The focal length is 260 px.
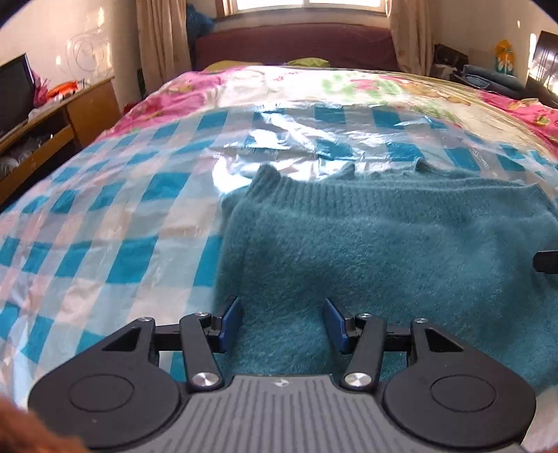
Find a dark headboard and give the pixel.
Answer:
(296, 45)

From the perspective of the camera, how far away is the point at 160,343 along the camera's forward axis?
0.091m

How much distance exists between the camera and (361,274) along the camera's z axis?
173 mm

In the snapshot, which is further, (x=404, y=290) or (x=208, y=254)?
(x=208, y=254)

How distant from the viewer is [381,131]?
1.316ft

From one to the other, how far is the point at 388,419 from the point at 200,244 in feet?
0.727

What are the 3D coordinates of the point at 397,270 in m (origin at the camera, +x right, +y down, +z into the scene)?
(0.084, 0.020, 0.175)

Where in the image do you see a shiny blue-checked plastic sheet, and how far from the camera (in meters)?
[104, 226], 0.272 meters

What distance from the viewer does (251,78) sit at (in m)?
0.759

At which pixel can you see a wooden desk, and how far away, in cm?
(80, 108), 82.8 cm

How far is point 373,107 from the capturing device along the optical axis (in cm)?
43.9

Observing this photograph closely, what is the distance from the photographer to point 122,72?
1.502 metres

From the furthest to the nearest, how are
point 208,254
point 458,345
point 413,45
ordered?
point 413,45 > point 208,254 > point 458,345

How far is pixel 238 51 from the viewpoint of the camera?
1630 mm

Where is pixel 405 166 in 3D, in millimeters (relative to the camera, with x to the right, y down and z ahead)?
(172, -106, 320)

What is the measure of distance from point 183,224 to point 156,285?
73 mm

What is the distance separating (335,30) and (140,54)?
5.184 ft

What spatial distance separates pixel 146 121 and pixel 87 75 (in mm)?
1476

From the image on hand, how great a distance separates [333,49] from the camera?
1.524 meters

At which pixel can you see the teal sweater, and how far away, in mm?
(383, 251), 185 mm

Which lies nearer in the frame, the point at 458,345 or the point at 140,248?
the point at 458,345
